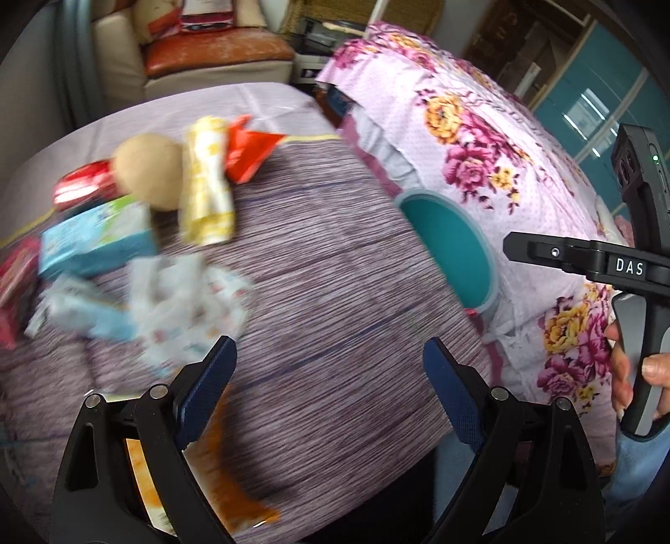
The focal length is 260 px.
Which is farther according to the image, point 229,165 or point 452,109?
point 452,109

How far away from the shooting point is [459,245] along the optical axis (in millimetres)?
469

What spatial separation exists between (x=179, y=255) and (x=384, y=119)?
1.858 feet

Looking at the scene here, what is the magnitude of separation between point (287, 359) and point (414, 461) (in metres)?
0.145

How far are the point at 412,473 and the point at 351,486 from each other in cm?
6.1

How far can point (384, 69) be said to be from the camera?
49.8 cm

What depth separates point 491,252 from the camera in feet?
1.343

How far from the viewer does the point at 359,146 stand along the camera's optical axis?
0.648 m

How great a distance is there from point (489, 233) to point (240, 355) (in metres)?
0.506

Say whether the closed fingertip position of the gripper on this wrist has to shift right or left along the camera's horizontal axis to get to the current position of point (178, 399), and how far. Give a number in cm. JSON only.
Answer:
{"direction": "left", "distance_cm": 4.8}

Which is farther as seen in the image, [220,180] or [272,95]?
[272,95]

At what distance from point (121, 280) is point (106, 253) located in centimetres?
2.9

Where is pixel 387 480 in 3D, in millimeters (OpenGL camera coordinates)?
(49, -170, -156)

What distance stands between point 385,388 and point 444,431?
7.9cm

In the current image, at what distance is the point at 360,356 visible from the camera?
0.203m

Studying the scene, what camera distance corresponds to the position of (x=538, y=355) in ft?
1.259

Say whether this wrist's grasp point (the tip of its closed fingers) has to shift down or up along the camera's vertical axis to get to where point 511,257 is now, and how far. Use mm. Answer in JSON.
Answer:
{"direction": "up", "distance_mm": 44}

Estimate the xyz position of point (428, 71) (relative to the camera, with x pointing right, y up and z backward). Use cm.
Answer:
(26.9, 53.7, -49.1)

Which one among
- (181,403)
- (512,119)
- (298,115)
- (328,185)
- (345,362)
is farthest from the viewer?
(512,119)

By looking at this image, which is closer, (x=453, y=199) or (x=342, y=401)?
(x=342, y=401)

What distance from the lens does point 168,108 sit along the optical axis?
0.281m

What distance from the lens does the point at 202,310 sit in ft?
0.557

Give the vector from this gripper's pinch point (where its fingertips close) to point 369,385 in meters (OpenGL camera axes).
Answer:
(0.035, -0.057, -0.063)

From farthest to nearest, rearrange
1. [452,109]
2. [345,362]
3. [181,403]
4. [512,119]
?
[512,119]
[452,109]
[345,362]
[181,403]

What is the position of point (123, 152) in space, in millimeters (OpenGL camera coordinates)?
(-178, 105, -152)

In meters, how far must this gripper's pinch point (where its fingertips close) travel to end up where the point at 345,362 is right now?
0.078

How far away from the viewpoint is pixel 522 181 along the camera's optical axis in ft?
1.220
